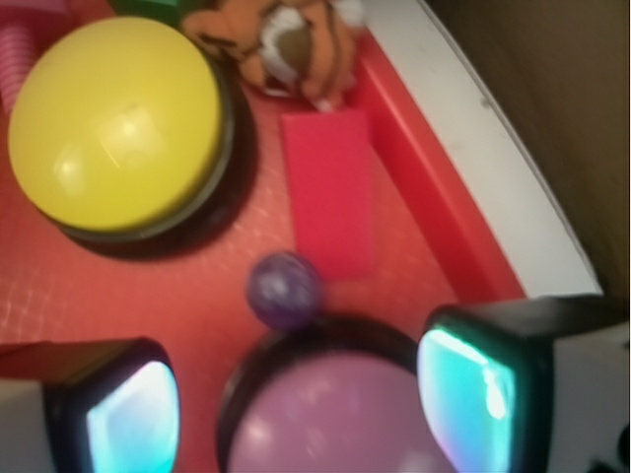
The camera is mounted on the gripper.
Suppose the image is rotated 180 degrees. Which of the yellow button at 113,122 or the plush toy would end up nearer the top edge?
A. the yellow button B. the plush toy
A
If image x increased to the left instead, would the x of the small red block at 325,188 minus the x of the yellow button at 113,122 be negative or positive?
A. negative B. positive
A
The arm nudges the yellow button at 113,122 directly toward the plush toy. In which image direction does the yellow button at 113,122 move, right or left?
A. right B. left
A
